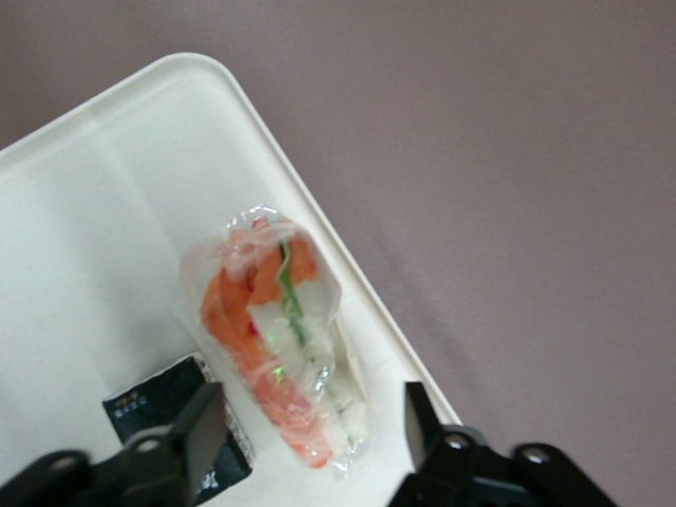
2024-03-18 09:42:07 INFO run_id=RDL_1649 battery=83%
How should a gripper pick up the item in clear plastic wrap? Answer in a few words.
Gently, without squeezing hard
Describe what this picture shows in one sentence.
A white tray on a plain brownish-grey surface holds a food item in clear plastic wrap and a dark packet, with two black gripper fingers reaching in from the bottom edge.
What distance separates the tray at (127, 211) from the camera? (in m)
0.251 metres
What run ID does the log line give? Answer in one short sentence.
The run ID is RDL_1649.
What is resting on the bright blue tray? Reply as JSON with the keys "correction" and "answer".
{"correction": "The tray is white, not bright blue.", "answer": "A clear-wrapped food item and a dark packet with light printing"}
